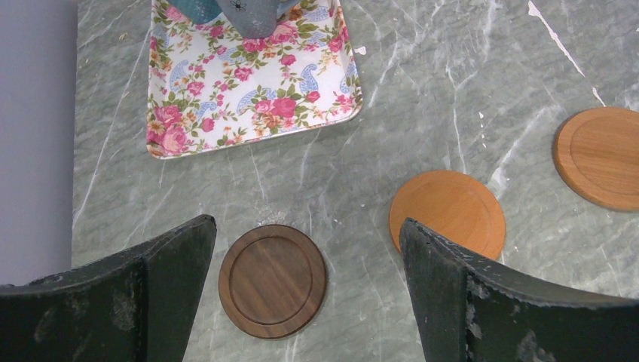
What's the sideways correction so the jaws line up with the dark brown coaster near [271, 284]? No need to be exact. Left 32 millimetres
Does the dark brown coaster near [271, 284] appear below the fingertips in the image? Yes
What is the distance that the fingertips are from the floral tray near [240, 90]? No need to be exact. 231 millimetres
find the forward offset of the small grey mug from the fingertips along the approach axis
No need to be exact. 252 millimetres
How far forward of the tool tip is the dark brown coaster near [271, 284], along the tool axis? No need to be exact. 22 millimetres
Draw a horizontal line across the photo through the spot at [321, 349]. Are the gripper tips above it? Yes
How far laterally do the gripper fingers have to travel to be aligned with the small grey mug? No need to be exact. Left 61 millimetres
